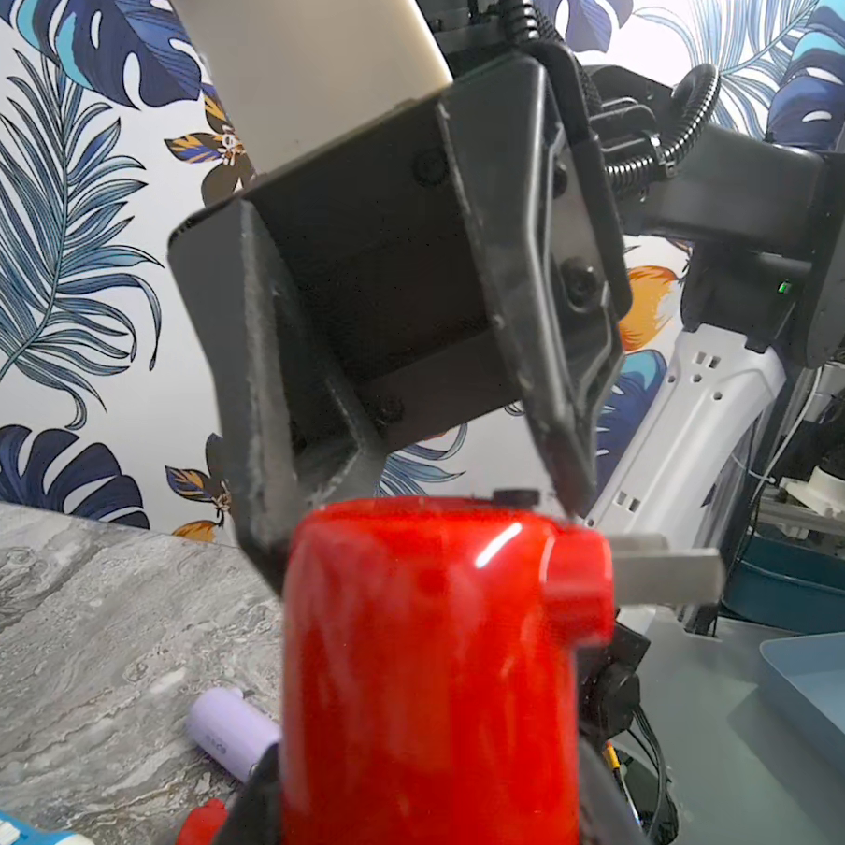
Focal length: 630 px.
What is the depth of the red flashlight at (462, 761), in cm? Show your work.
Actual size ≈ 3.3 cm
Edge pixels: (280, 755), (576, 765)
Size in the image = √((576 − 280)² + (765 − 755)²) = 296 px
Distance = focal length × actual size / size in the image = 630 × 3.3 / 296 = 7.0 cm
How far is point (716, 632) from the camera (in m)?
0.719
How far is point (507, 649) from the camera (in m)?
0.066
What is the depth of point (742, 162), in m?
0.301
